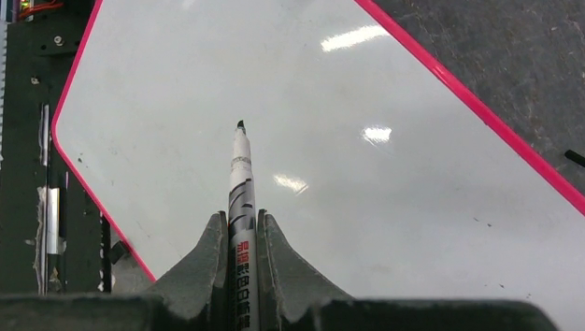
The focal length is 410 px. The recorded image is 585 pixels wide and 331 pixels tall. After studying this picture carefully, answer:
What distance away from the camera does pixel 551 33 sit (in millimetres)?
473

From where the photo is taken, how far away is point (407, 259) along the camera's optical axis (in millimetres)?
247

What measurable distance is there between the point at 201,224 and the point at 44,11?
0.340 m

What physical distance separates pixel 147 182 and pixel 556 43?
455 mm

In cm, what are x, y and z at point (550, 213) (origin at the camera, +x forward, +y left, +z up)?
(21.0, -12.6, -2.4)

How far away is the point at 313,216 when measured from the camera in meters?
0.274

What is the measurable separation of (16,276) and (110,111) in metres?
0.203

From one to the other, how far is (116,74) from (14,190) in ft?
0.635

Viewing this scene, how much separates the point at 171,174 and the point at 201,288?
0.270 m

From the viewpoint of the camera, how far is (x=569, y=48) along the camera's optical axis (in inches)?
18.48

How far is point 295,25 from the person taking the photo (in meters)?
0.252

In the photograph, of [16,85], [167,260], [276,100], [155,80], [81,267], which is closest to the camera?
[276,100]

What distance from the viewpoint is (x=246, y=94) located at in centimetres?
28.0

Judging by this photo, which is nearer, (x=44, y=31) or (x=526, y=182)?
(x=526, y=182)

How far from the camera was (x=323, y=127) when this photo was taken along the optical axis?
25.5 centimetres

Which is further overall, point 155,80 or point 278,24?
point 155,80

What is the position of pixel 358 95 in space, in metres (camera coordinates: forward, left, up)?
(0.239, -0.037, 0.040)

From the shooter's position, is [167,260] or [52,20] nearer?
[167,260]

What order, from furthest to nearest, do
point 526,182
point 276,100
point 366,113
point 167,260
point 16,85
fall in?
1. point 16,85
2. point 167,260
3. point 276,100
4. point 366,113
5. point 526,182

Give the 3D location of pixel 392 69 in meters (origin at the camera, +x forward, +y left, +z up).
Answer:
(0.227, -0.053, 0.052)

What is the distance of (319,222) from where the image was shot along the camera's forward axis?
27.2 cm

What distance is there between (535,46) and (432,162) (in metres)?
0.328

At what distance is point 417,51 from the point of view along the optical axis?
0.218 metres
